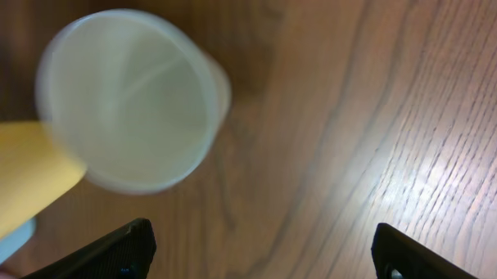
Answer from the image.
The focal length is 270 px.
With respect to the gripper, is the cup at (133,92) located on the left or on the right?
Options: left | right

left

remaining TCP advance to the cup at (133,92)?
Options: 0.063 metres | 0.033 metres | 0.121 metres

0.121 metres

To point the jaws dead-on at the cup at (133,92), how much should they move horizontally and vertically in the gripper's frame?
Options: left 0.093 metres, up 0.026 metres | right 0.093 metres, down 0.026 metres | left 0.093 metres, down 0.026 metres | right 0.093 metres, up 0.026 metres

left 0.093 metres, up 0.026 metres

